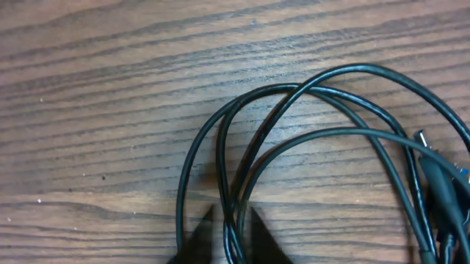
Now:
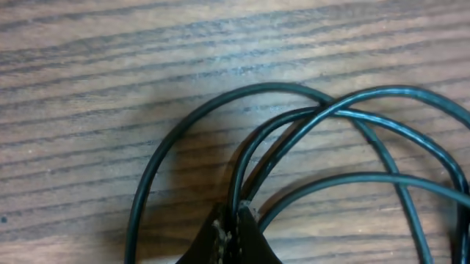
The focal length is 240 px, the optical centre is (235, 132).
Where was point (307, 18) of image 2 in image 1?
[314, 40]
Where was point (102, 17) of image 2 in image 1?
[170, 43]
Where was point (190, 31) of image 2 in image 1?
[229, 51]
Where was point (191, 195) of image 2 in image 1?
[228, 167]
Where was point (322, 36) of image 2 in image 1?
[326, 52]
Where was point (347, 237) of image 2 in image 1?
[347, 206]
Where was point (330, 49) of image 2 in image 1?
[332, 62]
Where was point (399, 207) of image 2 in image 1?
[389, 184]
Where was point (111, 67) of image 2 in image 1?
[175, 76]
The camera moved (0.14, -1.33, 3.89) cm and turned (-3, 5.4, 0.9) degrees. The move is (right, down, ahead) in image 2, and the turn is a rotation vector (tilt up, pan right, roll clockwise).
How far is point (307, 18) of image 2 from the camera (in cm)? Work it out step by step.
Match in image 1: (314, 40)
Lens distortion: small
Corrected for the turn = (314, 40) rotated by (3, -5.4, -0.9) degrees = (289, 27)
Shift in x = 289 - 307 = -18 px
Pixels from centre = 289 - 235 = 54 px
Depth = (focal length · move right - pixels from centre · move ahead) / shift = (240 · 0.14 - 54 · 3.89) / (-18) = (33.6 - 210.06) / (-18) = -176.46 / (-18) = 9.8 cm
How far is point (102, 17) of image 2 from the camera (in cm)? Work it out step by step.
Match in image 1: (170, 43)
Lens distortion: small
Corrected for the turn = (170, 43) rotated by (3, -5.4, -0.9) degrees = (142, 27)
Shift in x = 142 - 102 = 40 px
Pixels from centre = 142 - 235 = -93 px
Depth = (focal length · move right - pixels from centre · move ahead) / shift = (240 · 0.14 - (-93) · 3.89) / 40 = (33.6 - (-361.77)) / 40 = 395.37 / 40 = 9.9 cm
